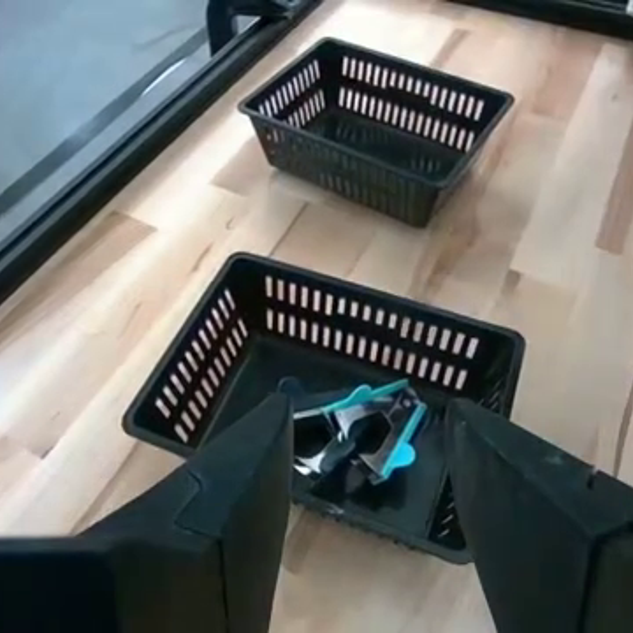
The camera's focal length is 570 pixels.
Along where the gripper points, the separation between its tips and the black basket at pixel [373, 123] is 37.9 centimeters.
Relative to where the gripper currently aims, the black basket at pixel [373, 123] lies 3.2 centimeters right and 4.9 centimeters up.
